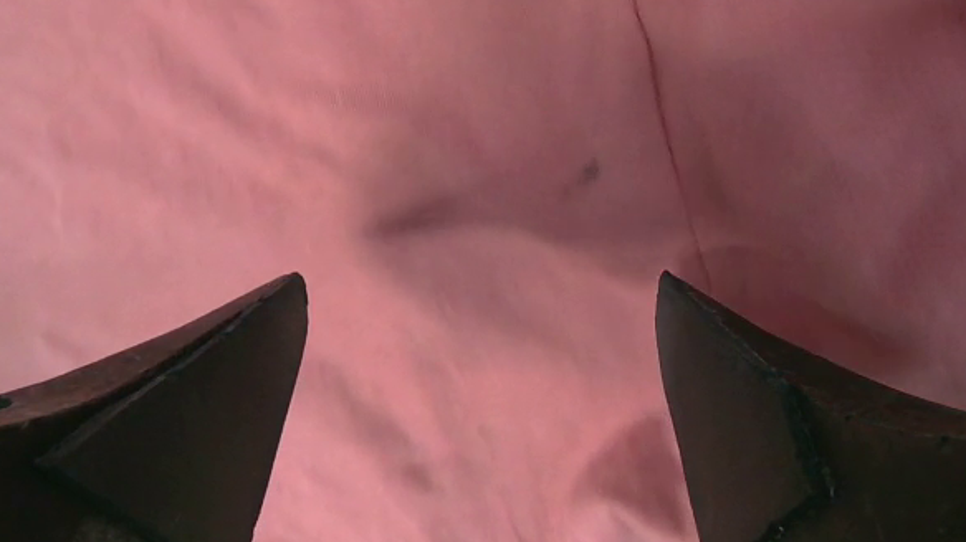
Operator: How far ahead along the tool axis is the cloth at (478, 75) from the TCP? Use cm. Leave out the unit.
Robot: 3.6
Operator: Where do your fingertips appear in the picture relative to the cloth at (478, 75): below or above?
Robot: below
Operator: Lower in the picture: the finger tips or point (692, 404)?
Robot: point (692, 404)
